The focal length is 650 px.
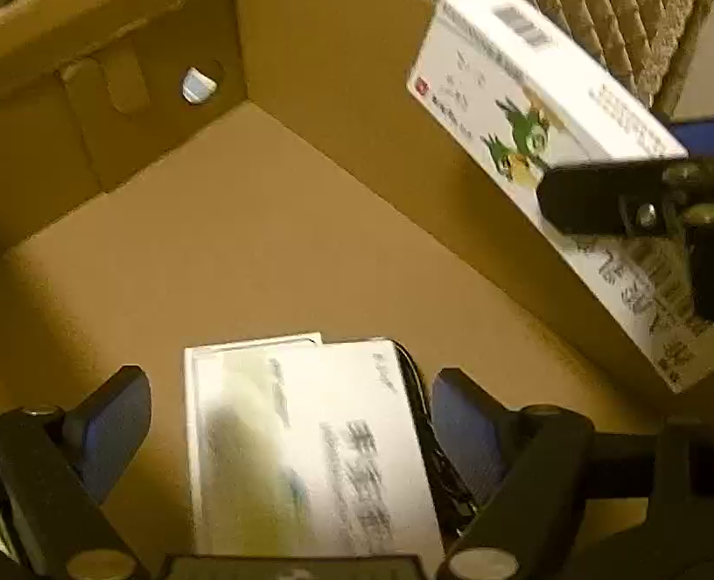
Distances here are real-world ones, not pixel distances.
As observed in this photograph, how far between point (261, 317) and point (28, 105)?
0.15 m

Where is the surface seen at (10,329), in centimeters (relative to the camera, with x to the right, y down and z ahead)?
(-16.7, 2.2, 28.8)

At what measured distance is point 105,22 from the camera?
0.27 m

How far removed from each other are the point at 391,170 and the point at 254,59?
0.342 feet

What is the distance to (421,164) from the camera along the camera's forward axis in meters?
0.29

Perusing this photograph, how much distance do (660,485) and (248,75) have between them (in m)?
0.34

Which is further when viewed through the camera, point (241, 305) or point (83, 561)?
point (241, 305)

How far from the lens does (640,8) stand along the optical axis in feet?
1.75

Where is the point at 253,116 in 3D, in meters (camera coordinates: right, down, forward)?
(-0.060, -0.101, 0.371)

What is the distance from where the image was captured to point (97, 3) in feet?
0.84

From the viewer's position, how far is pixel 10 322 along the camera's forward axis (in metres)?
0.29

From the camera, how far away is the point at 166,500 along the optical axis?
24.7 cm

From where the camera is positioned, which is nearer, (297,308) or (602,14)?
(297,308)

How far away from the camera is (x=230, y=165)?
0.35m

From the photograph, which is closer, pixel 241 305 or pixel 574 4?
pixel 241 305

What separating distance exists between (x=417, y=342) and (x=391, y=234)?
0.06 meters

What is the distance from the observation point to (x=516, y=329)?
0.30 meters
